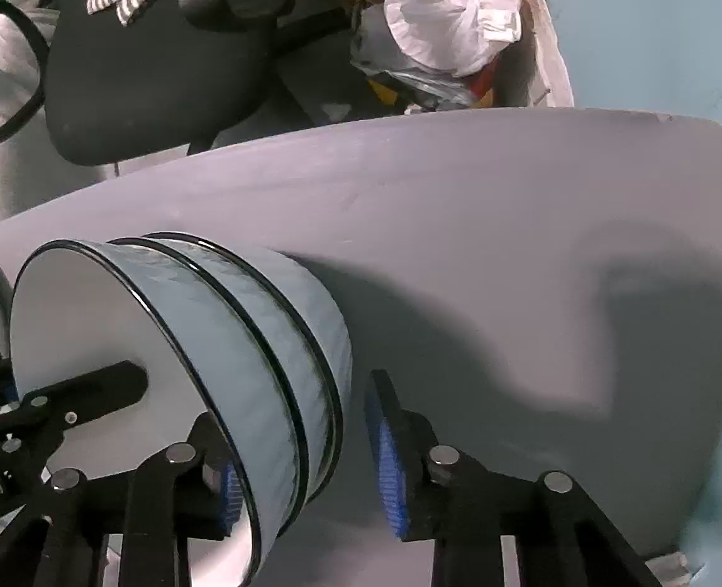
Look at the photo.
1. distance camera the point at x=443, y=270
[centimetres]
about 14.3 centimetres
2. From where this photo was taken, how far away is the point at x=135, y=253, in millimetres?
about 77 millimetres
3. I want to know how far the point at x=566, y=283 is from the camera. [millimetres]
about 132 millimetres
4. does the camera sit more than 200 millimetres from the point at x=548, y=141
nope
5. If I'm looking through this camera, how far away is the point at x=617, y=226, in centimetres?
about 12.2 centimetres
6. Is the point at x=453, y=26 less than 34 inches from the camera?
yep
